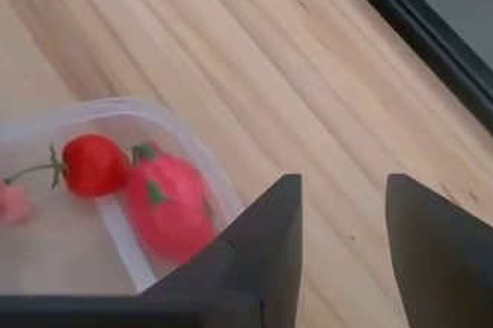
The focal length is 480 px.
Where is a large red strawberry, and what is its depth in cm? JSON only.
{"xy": [165, 190], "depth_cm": 27.6}
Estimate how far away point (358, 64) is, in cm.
43.3
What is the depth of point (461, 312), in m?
0.07
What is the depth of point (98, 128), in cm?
29.4
